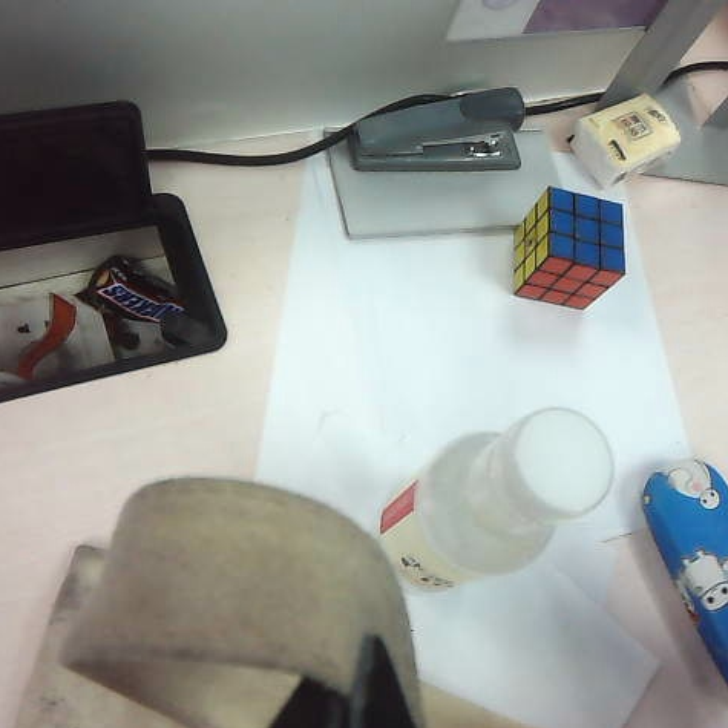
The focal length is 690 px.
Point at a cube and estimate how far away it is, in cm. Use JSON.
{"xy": [569, 241], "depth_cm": 46.6}
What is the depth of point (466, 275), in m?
0.503
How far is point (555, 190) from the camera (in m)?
0.477
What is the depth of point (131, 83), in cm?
41.7
